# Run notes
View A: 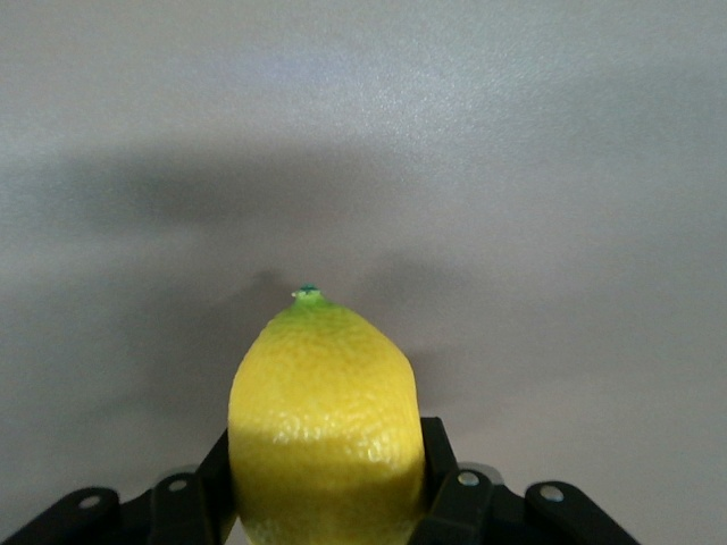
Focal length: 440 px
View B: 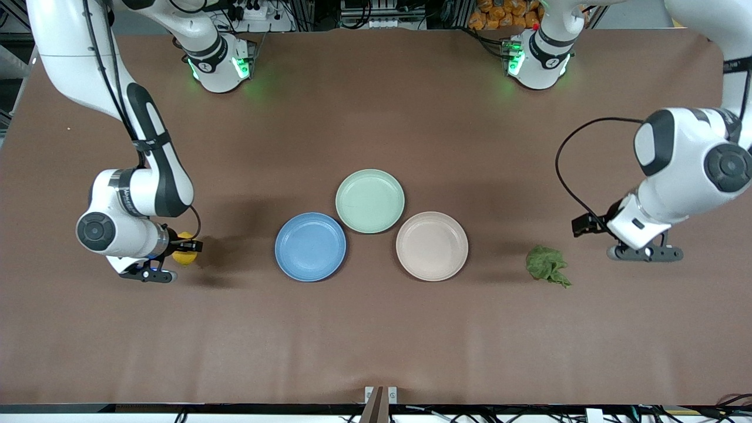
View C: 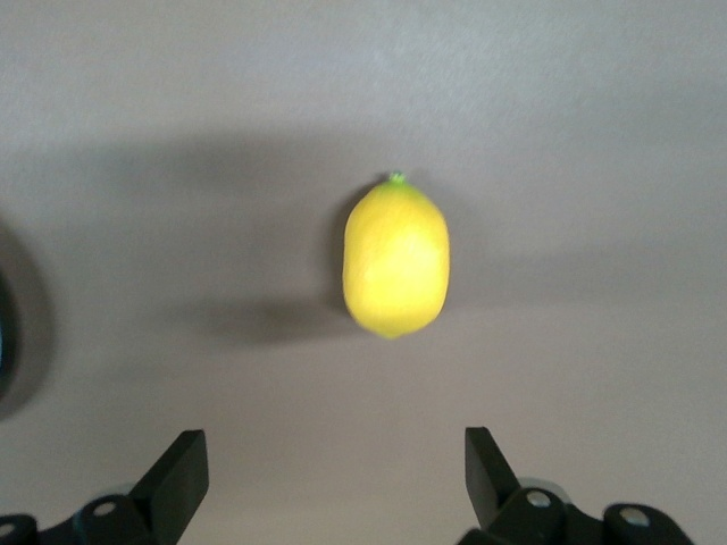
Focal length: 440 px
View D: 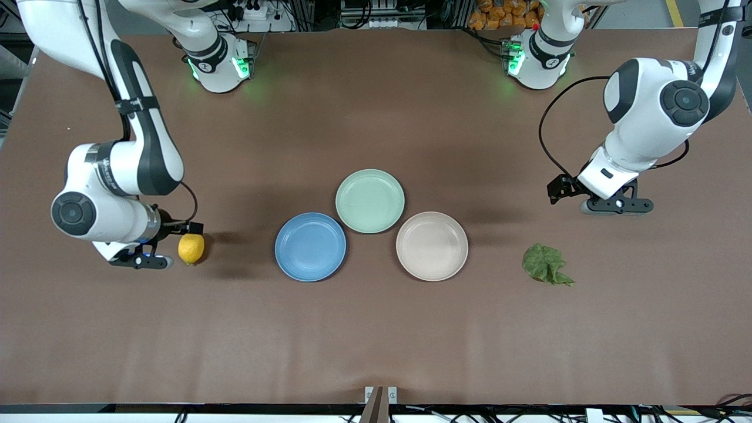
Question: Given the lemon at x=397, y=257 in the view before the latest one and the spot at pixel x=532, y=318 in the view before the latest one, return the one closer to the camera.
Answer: the lemon at x=397, y=257 in the view before the latest one

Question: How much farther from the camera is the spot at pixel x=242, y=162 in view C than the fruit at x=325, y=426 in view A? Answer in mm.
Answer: 146 millimeters

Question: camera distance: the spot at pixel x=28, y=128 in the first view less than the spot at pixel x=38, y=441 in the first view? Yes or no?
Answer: yes

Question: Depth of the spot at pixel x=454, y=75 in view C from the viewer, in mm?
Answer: 247 millimeters

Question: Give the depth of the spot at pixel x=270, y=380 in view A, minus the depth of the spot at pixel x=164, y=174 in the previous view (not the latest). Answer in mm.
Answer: -137 millimeters

